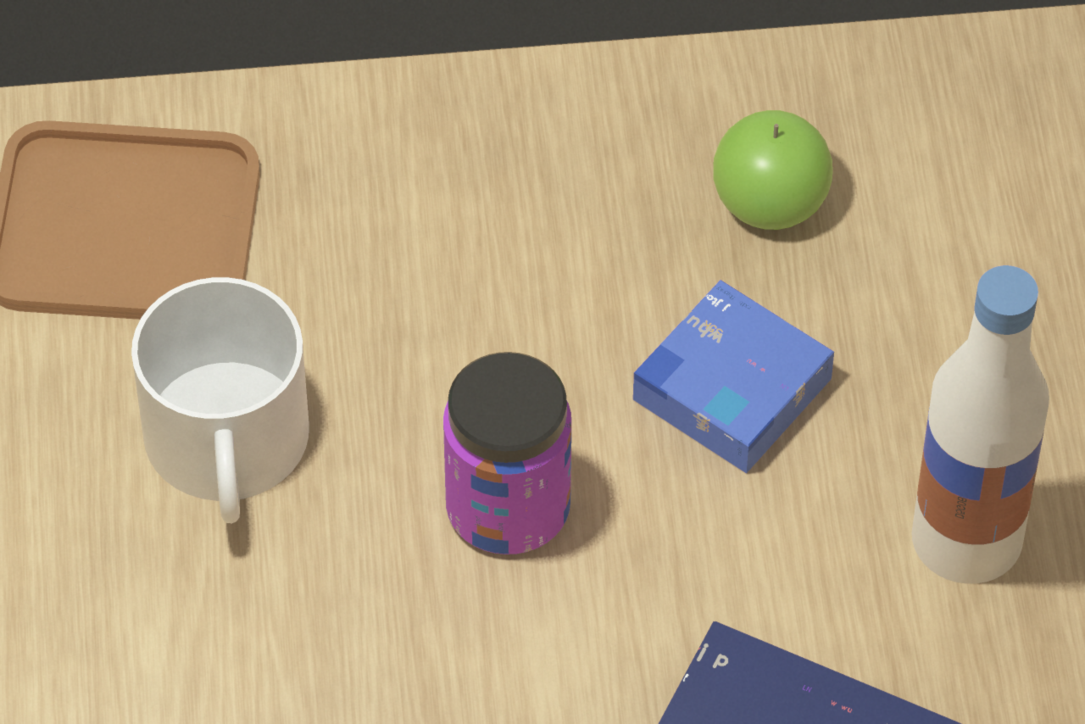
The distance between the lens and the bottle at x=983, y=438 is 215cm.
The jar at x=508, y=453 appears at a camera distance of 219cm.
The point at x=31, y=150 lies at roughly 242cm from the camera.
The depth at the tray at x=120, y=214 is 240cm.
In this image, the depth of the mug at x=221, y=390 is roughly 233cm.
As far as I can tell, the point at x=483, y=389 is 221cm from the camera.
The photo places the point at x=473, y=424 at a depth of 220cm.
